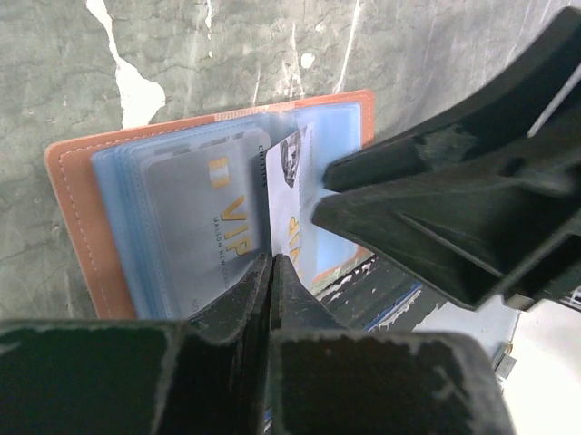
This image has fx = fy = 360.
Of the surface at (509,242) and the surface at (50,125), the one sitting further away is the surface at (509,242).
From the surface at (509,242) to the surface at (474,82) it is 0.199 m.
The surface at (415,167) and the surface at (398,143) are 0.015 m apart.
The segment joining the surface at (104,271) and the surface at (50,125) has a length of 0.051 m.
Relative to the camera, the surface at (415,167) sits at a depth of 0.167 m.
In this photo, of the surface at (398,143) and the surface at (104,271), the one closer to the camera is the surface at (104,271).
